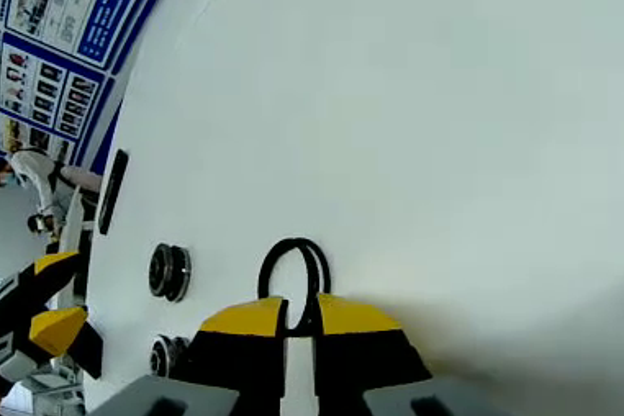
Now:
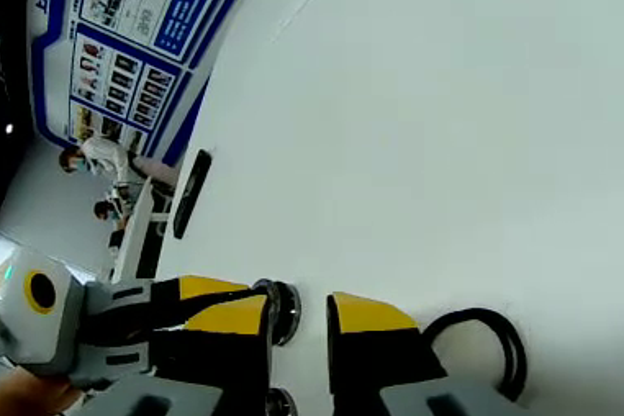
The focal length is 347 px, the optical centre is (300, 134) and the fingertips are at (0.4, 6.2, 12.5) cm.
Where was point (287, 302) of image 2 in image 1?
[179, 261]
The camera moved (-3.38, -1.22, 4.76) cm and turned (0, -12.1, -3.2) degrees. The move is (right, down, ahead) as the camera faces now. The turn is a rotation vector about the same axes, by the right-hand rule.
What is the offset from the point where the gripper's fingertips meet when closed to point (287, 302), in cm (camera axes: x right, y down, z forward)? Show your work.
Match in image 1: (179, 261)
Lens distortion: significant, but it mostly cancels in the depth
Without the rotation = (179, 261) rotated by (0, 12.1, 3.2) degrees = (250, 250)
Disparity in y = 250 - 302 = -52 px
Pixels from centre = 250 - 134 = 116 px
Depth = (focal length * move down - pixels from centre * move ahead) / disparity = (347 * (-1.22) - 116 * 4.76) / (-52) = (-423.34 - 552.16) / (-52) = -975.5 / (-52) = 18.8 cm
Right of the camera: about -0.7 cm
Down from the camera: about 9.9 cm
From the fingertips = (right, down, depth) - fingertips = (-0.7, 9.9, 18.8) - (0.4, 6.2, 12.5) = (-1.1, 3.7, 6.3) cm
Would the fingertips close on that exact spot? no
